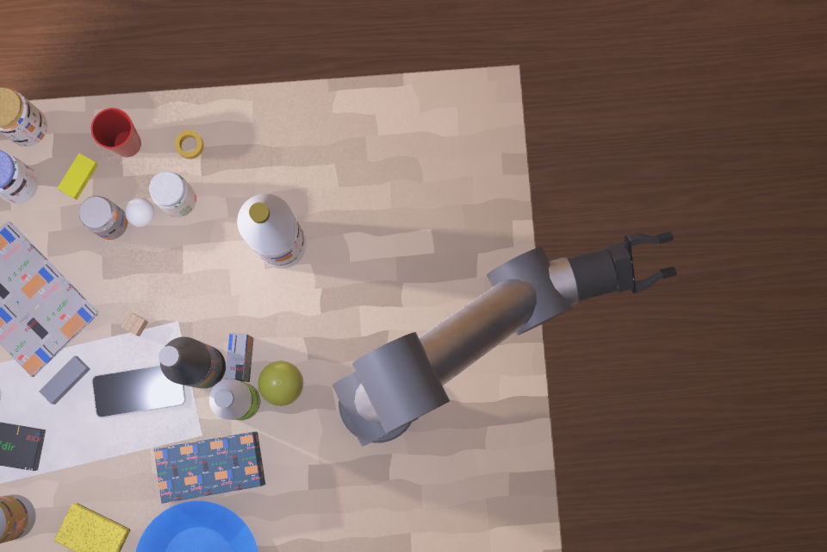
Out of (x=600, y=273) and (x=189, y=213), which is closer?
(x=600, y=273)

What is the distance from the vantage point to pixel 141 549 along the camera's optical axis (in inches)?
79.57

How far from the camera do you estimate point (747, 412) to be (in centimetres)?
282.3

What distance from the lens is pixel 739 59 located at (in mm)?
2934

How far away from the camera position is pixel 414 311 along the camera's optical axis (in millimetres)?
2092

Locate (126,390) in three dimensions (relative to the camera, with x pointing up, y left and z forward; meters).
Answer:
(-0.198, 0.498, 2.066)

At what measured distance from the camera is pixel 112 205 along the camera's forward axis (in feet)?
6.65

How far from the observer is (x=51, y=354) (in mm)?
2067

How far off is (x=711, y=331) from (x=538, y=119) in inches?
25.94

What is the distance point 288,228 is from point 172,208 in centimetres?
27.0

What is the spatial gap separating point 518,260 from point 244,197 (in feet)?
1.74

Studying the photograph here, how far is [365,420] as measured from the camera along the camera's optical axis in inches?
74.04

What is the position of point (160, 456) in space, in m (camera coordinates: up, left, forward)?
(-0.302, 0.423, 1.995)

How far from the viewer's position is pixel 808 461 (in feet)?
9.21

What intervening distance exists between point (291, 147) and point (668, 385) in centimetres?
118.9

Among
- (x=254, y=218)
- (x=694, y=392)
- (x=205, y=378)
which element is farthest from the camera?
(x=694, y=392)

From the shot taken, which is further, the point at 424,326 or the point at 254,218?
the point at 424,326

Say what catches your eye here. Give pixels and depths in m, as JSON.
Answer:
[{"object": "bottle", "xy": [234, 399], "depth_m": 1.899}]
